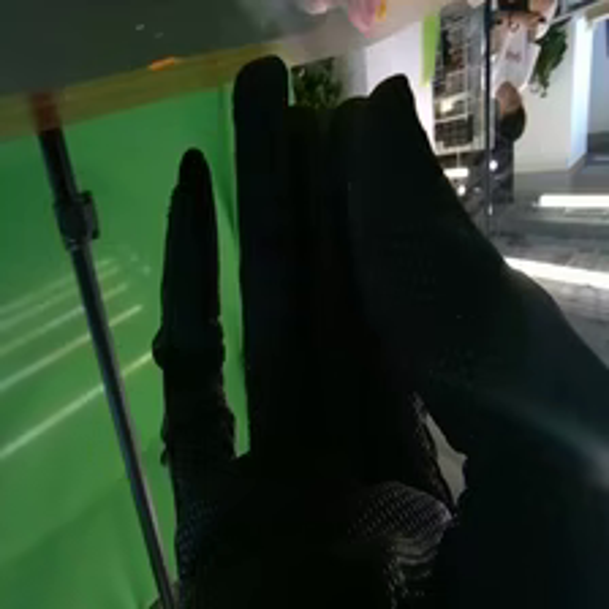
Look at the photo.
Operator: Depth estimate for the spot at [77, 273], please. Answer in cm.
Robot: That's 34.7 cm.
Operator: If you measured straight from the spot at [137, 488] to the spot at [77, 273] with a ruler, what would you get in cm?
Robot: approx 16.7 cm
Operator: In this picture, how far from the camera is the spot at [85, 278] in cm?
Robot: About 35.0 cm from the camera.
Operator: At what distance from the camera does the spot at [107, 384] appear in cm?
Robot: Roughly 37.1 cm from the viewpoint.
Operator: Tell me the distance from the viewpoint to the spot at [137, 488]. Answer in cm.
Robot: The depth is 39.7 cm.
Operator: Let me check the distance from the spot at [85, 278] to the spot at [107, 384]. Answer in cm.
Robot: Just about 7.6 cm.
